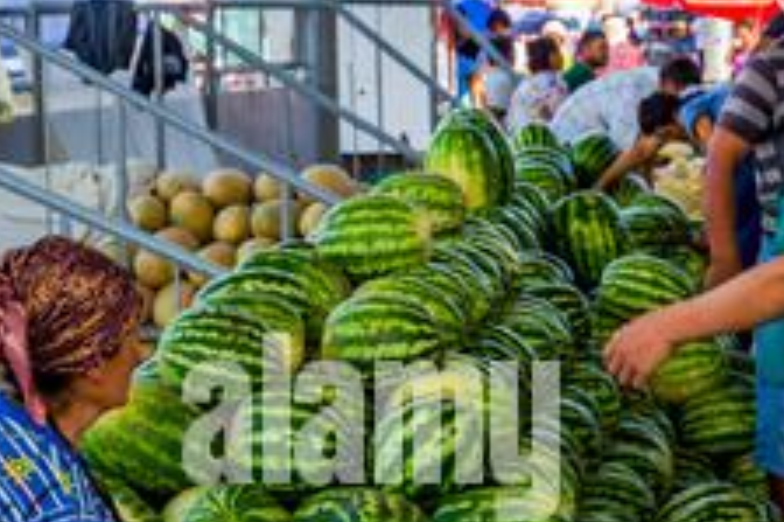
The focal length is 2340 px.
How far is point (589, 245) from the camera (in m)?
7.367
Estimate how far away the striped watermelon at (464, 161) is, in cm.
703.5
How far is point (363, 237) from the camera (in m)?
6.184
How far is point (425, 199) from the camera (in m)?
6.559
